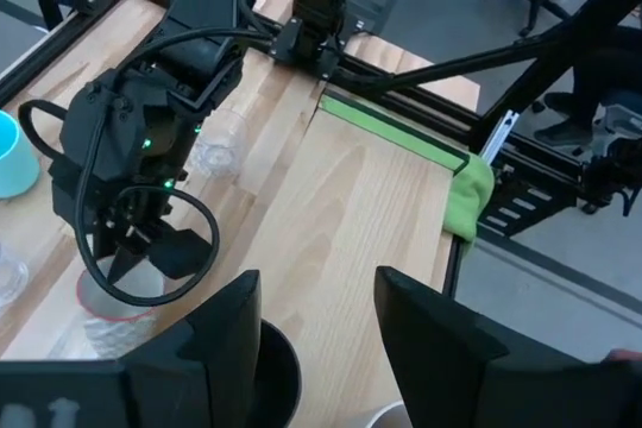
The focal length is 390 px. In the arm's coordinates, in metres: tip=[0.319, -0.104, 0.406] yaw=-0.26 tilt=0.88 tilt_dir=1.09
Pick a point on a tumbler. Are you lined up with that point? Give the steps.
Tumbler: at (279, 362)
Where the gripper would land if lowered straight down: (204, 394)
Error right in the picture: about 0.027 m
Error up in the picture: about 0.002 m
Picture right, in the arm's axes = (cos(yaw), sin(yaw)) = (cos(-0.26), sin(-0.26)) = (0.966, -0.257)
Picture up, in the arm's axes = (-sin(yaw), cos(yaw)) = (0.257, 0.966)
Move = error right * picture right + error up * picture up = 0.027 * (0.966, -0.257) + 0.002 * (0.257, 0.966) = (0.027, -0.005) m
Target = tip + move = (0.319, -0.104) + (0.027, -0.005) = (0.346, -0.109) m
Distance to move = sqrt(0.027^2 + (-0.005)^2) = 0.027 m
Lined up (within 0.02 m)? 0.027 >= 0.02, so no
